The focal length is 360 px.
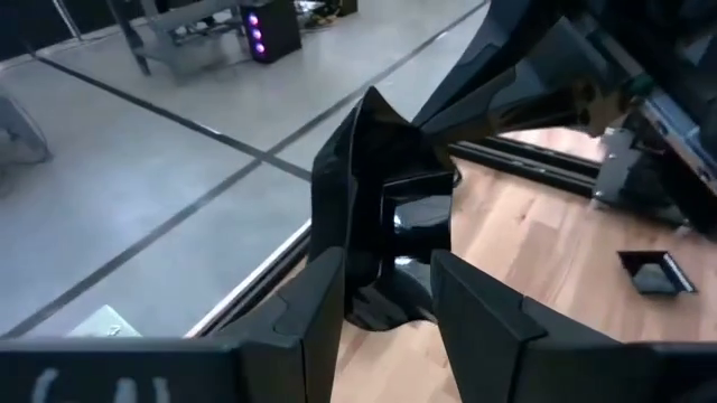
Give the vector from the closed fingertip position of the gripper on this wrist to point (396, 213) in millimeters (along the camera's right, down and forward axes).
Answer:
(5, -15, 47)

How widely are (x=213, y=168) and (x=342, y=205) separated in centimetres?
235.5

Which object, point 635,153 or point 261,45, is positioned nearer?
point 635,153

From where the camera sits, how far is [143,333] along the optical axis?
4.700 ft

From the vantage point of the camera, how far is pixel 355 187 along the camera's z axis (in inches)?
5.52

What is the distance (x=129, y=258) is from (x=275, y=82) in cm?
201.7

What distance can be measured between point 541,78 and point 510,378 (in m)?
0.118

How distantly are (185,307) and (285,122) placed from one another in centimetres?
155.4

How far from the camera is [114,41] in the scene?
4219 mm

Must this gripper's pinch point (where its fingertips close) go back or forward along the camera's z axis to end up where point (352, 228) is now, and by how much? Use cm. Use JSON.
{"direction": "forward", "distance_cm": 3.0}

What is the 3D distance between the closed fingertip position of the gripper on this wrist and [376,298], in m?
0.039

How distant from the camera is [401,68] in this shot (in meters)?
3.218

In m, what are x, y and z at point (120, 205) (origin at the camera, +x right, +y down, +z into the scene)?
(-1.383, 0.003, 2.070)

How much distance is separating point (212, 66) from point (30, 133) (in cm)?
159.9

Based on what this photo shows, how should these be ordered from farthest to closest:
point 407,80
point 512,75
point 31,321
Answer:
1. point 407,80
2. point 31,321
3. point 512,75

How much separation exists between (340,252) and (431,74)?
10.666ft

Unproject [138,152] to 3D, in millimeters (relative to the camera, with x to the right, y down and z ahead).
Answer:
(-1542, -361, 2495)

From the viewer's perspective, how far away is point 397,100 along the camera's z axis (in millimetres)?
2805

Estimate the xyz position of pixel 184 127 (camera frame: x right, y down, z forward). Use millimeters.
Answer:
(-1338, -590, 2734)

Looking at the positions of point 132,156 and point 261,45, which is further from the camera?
point 261,45

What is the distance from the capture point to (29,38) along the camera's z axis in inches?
147.12

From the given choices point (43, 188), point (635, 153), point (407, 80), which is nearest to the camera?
point (635, 153)

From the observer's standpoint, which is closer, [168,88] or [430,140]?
[430,140]

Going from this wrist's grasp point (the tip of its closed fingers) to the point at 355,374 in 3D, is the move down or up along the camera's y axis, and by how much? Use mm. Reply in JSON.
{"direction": "down", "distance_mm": 162}

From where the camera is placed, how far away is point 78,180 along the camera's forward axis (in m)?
2.282

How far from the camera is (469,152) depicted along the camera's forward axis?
0.644 m

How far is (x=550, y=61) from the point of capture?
136mm
